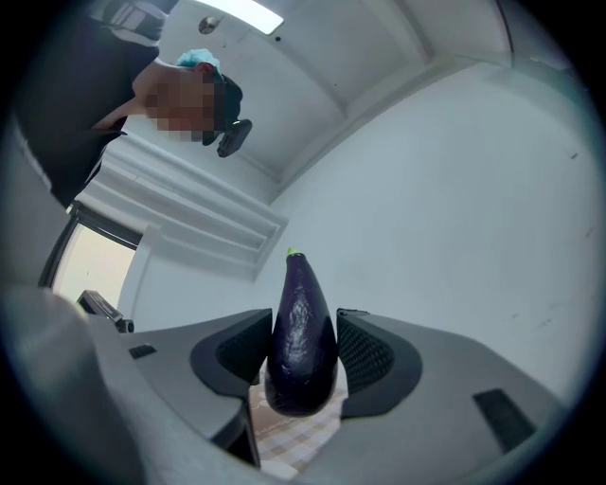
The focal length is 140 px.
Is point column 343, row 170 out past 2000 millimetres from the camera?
no
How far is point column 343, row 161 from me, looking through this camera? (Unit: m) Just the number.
1.012
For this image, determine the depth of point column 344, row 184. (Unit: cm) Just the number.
91.9
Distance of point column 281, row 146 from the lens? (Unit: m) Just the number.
1.833
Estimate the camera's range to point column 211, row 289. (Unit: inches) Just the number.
41.0
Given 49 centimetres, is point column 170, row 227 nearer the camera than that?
no
